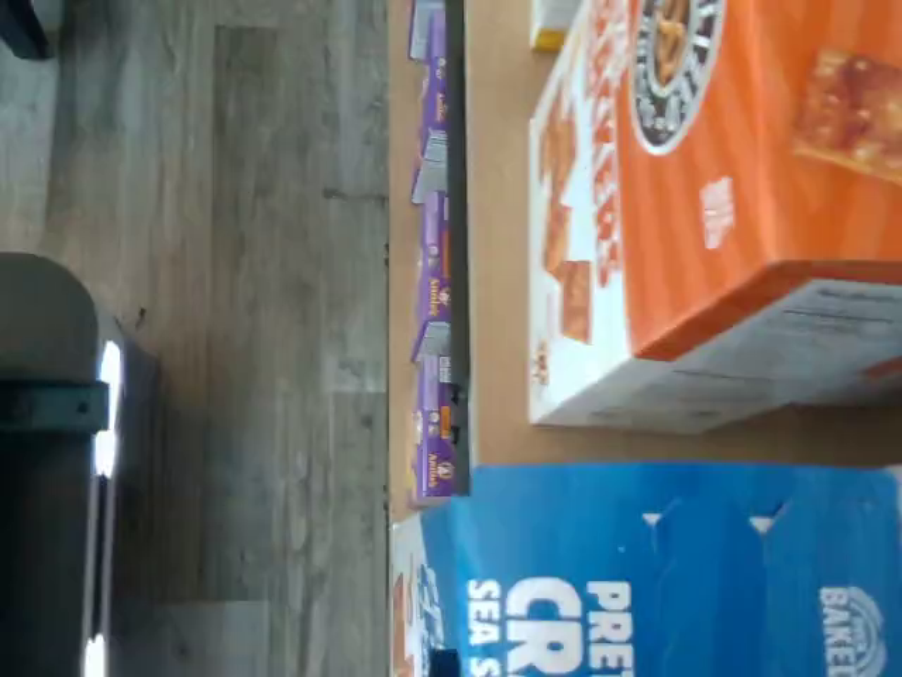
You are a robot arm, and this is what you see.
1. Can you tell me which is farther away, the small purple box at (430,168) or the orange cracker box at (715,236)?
the small purple box
